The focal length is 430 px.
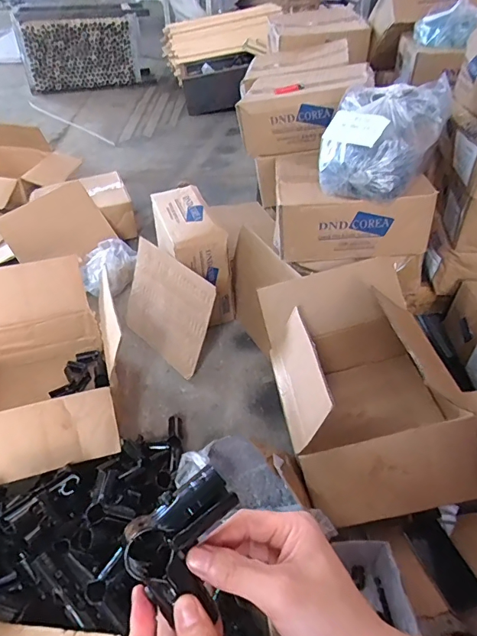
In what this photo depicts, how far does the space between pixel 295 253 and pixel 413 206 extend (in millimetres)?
260

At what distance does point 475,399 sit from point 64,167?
1.793m

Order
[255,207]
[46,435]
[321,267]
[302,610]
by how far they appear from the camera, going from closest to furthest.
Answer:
[302,610]
[46,435]
[321,267]
[255,207]

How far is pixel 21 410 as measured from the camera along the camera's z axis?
0.840m

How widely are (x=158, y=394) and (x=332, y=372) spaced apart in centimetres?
41.4

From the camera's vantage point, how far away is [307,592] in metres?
0.269

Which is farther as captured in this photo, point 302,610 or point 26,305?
point 26,305

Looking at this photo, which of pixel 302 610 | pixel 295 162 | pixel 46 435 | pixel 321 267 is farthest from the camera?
pixel 295 162

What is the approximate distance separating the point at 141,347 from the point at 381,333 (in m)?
0.630

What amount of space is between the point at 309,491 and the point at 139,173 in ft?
5.637

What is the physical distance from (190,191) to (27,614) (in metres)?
1.012

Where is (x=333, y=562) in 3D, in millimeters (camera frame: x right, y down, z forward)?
(63, 161, 287)

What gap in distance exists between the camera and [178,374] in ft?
3.596

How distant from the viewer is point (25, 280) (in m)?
1.028

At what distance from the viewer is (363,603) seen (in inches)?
10.87

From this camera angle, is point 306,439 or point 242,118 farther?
point 242,118

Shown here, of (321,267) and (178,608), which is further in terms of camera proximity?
(321,267)

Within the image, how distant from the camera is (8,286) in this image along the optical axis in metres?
1.018

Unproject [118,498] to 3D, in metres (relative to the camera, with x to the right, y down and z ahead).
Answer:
(-0.206, 0.309, 0.743)

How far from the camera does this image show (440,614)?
0.692 m

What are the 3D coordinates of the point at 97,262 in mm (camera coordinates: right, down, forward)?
(-415, -163, 1279)

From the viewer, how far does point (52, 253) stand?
145.2 cm

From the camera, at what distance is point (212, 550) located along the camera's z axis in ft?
0.952
